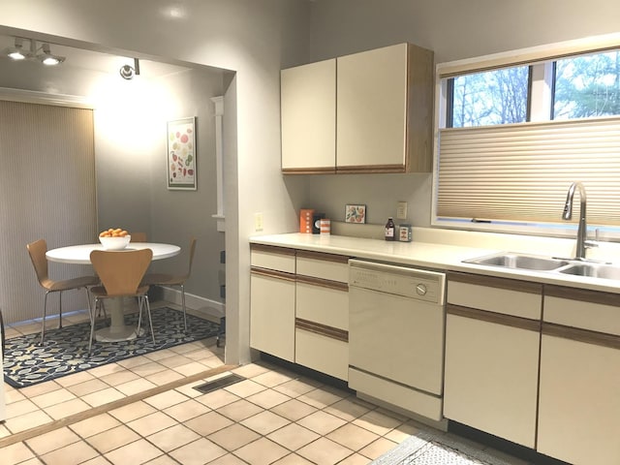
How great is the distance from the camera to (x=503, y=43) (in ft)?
9.34

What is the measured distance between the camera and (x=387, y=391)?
278 cm

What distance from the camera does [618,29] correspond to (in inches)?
96.5

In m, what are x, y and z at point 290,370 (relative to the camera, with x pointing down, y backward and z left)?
(0.95, -3.47, 0.14)

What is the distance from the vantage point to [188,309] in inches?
202

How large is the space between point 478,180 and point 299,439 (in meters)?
1.79

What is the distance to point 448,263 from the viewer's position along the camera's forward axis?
2.47 meters

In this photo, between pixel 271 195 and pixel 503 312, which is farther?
pixel 271 195

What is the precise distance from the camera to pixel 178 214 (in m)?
5.26

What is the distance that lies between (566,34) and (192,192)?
141 inches

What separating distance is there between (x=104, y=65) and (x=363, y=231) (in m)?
3.03

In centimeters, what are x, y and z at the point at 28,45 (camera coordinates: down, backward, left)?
(-154, -414, 231)

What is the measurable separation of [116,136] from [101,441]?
3.52 meters

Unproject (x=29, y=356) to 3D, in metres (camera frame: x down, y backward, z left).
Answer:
(0.92, -3.76, 2.10)

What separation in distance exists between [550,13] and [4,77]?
170 inches

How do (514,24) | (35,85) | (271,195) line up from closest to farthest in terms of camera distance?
(514,24)
(271,195)
(35,85)

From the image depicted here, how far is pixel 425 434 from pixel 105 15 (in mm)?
2785

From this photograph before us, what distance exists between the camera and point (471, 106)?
311 centimetres

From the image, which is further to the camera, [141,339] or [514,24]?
[141,339]

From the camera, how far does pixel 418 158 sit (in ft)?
10.2

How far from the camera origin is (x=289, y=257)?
3291mm

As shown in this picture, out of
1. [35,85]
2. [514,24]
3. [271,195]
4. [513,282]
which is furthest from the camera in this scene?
[35,85]

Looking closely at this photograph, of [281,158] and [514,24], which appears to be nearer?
[514,24]
